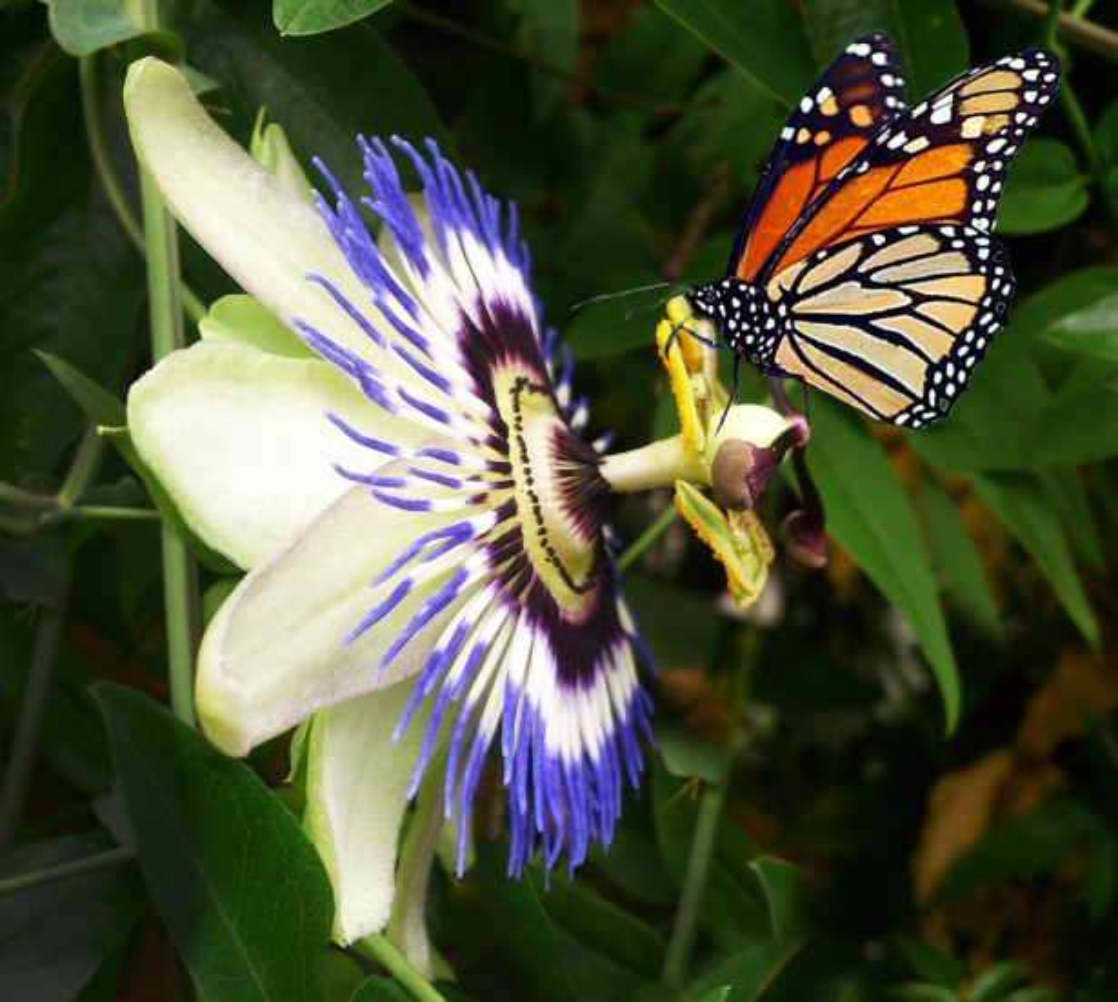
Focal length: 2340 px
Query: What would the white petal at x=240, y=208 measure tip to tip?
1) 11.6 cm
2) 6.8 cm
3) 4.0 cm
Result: 3
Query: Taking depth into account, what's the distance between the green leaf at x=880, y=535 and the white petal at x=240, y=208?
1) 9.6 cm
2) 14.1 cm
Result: 1
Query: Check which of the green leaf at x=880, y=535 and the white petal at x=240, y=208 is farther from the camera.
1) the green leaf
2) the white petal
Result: 1
